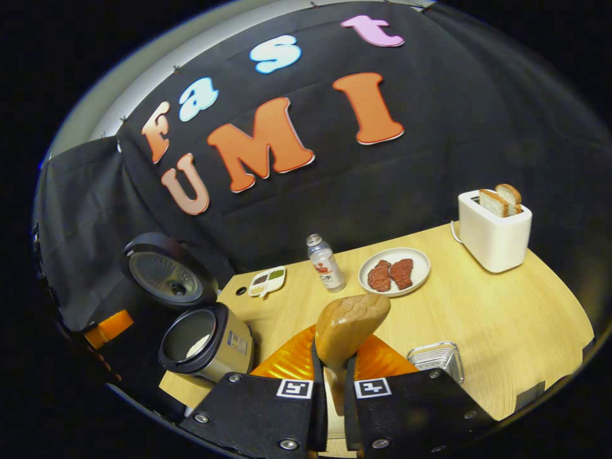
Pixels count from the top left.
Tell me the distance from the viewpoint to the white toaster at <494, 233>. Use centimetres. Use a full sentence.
The white toaster at <494, 233> is at a depth of 29.3 cm.
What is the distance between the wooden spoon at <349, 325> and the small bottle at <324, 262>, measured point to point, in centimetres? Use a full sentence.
Measured point to point, the wooden spoon at <349, 325> and the small bottle at <324, 262> are 44.0 cm apart.
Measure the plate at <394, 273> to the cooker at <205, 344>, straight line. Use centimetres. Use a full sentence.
A string stretched from the plate at <394, 273> to the cooker at <205, 344> would measure 50.0 cm.
